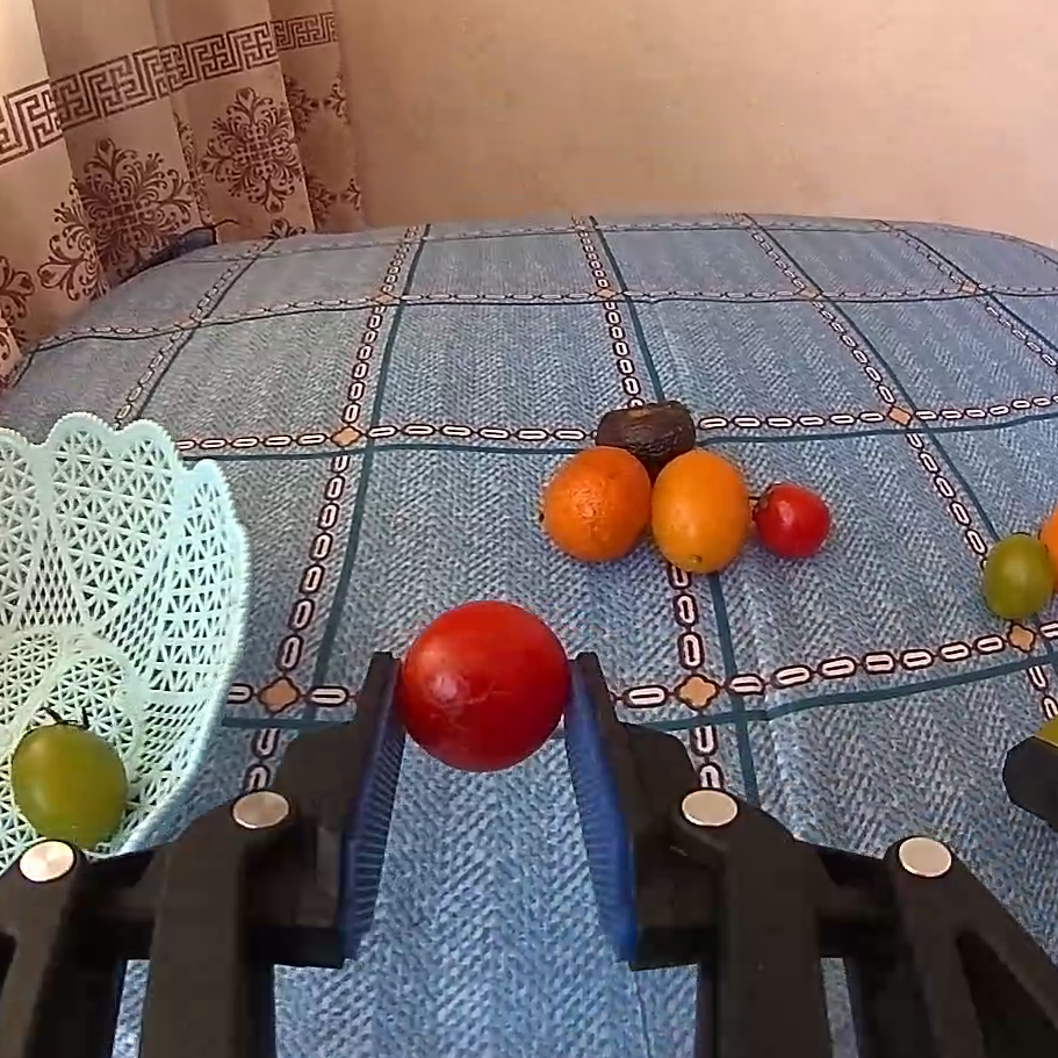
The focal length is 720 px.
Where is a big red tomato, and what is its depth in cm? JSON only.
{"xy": [483, 700], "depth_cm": 10.7}
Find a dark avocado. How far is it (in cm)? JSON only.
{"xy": [647, 430], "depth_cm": 25.7}
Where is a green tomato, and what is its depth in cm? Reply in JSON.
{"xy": [67, 782], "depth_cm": 15.3}
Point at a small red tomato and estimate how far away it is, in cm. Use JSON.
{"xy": [791, 520], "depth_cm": 22.5}
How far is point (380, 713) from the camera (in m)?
0.100
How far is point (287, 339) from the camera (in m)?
0.364
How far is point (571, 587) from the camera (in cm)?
23.4
